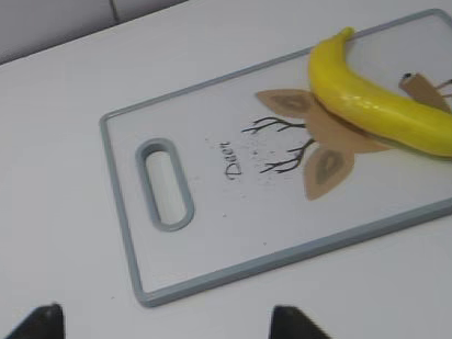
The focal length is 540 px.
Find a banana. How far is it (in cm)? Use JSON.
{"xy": [385, 114], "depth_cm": 44.3}
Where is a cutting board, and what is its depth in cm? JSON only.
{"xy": [238, 181], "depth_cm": 47.6}
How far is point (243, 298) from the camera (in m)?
0.42
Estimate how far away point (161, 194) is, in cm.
48.8
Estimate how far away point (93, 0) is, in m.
0.65
